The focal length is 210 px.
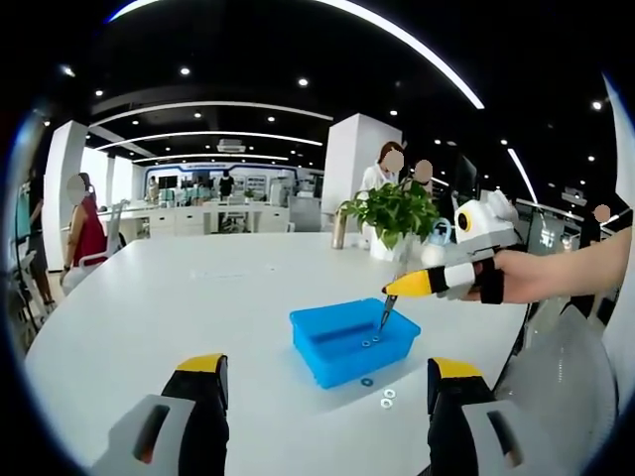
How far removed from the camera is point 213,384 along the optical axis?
0.066 meters

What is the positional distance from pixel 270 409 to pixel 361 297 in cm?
35.4

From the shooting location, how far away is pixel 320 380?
0.229 m

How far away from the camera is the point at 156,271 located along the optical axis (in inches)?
18.64

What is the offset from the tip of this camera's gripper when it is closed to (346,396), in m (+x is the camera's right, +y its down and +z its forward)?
(0.016, 0.119, 0.107)

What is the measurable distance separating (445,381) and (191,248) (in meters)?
0.904

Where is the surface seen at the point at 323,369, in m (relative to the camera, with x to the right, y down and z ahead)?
(-0.008, 0.132, 0.219)

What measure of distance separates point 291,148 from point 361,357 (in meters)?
5.300

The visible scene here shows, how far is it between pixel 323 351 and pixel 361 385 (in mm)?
82

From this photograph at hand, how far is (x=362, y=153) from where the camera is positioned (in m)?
2.930

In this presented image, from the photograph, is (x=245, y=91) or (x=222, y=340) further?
(x=245, y=91)

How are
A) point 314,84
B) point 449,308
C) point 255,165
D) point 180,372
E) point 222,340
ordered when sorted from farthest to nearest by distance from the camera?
point 255,165 > point 314,84 > point 449,308 > point 222,340 > point 180,372

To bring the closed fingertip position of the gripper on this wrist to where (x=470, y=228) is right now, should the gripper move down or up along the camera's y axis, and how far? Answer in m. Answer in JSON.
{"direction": "up", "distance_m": 0.093}

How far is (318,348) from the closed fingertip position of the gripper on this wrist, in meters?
0.210

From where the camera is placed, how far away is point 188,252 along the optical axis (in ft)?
2.210

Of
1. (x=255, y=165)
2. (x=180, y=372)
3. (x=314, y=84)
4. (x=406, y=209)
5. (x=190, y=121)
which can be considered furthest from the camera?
(x=255, y=165)

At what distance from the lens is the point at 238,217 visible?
4191mm

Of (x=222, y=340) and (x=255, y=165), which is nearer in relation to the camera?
(x=222, y=340)

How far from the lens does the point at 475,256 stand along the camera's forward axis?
0.651ft

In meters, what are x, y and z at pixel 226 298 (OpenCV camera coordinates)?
(-0.230, 0.094, 0.416)

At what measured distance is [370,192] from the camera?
0.776 m

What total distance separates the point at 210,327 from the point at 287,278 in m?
0.285

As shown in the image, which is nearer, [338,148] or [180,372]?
[180,372]

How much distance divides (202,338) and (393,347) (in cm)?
30.0

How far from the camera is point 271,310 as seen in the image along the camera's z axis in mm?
402

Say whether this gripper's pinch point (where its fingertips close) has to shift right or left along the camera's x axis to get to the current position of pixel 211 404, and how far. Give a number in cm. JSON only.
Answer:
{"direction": "left", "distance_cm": 4.9}

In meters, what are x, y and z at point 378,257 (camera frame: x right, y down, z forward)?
(0.197, 0.004, 0.856)
